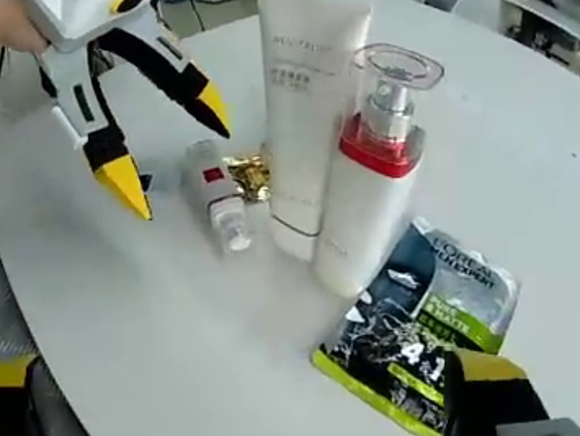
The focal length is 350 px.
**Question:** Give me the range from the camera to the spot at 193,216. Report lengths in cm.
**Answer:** 28.8 cm

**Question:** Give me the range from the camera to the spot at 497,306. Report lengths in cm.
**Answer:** 23.4 cm

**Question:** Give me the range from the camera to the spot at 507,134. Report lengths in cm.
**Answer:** 40.1 cm

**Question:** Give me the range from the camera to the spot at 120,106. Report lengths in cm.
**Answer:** 40.7 cm

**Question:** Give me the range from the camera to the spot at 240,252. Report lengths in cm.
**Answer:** 26.6 cm

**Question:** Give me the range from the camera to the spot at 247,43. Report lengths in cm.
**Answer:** 55.7 cm

